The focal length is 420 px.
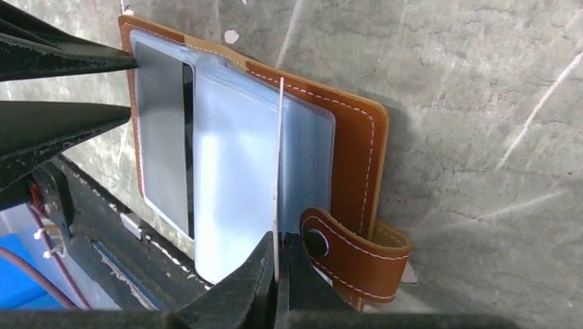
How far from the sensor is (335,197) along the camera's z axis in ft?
0.45

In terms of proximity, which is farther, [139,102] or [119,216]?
[119,216]

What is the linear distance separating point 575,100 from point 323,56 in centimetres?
7.1

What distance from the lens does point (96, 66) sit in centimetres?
18.3

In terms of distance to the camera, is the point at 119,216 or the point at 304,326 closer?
the point at 304,326

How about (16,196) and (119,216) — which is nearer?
(119,216)

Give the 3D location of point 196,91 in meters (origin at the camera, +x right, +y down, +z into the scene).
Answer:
(-0.037, -0.029, 0.167)

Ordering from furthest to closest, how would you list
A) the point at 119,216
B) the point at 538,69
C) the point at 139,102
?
1. the point at 119,216
2. the point at 139,102
3. the point at 538,69

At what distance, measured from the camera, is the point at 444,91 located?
0.11 m

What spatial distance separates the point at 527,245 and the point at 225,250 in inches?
4.53

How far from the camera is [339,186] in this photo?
0.13m

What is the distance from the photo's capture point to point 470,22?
99 mm

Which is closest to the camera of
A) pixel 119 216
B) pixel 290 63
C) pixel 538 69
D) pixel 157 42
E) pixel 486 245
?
pixel 538 69

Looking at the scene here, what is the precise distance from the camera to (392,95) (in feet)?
0.39

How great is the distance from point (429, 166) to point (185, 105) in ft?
0.35

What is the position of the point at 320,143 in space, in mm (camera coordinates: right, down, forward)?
(9, -7, 131)

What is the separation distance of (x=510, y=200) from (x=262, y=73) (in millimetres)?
90

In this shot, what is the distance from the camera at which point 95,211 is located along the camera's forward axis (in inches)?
13.67

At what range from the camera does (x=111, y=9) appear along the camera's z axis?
0.722ft

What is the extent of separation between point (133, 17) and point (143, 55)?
0.82 inches

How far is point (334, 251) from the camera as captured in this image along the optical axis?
0.429 ft

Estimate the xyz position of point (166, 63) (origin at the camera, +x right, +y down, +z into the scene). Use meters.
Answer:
(-0.053, -0.043, 0.182)
